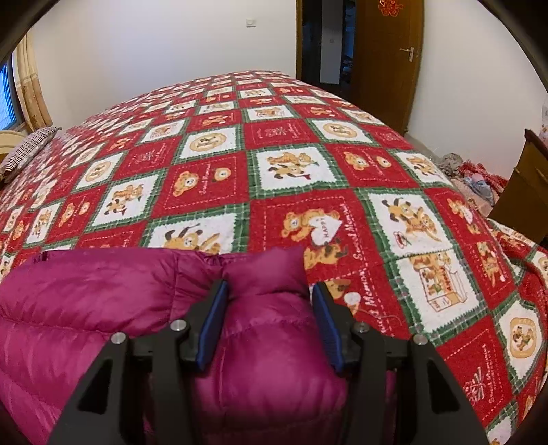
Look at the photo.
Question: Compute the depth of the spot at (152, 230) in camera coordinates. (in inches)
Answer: 6.1 in

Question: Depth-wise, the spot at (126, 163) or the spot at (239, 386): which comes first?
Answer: The spot at (239, 386)

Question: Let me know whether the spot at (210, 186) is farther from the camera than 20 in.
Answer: No

